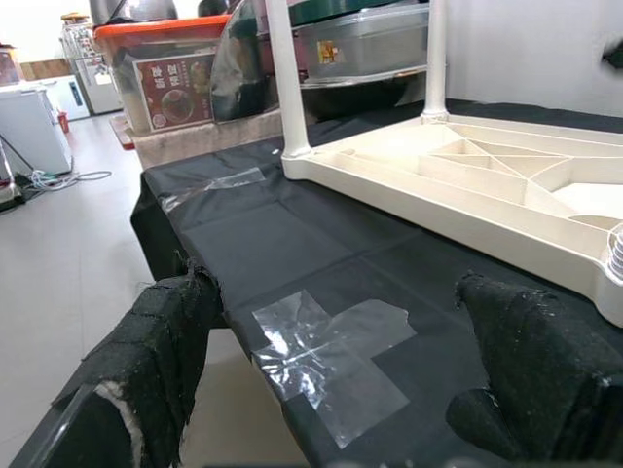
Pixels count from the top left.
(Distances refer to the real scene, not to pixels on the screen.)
dist the point at (141, 311) to the point at (307, 351)?
About 25.5 centimetres

What's the camera's distance to the point at (307, 351)?
About 31.8 centimetres

Am I right that the point at (301, 194) is closer to the camera than the point at (483, 222), or not?
Nope

Checking: how far is the point at (579, 393) from my camera right now?
About 6.3 centimetres

Please identify which of the point at (316, 403) and the point at (141, 311) is nearest the camera.
The point at (141, 311)

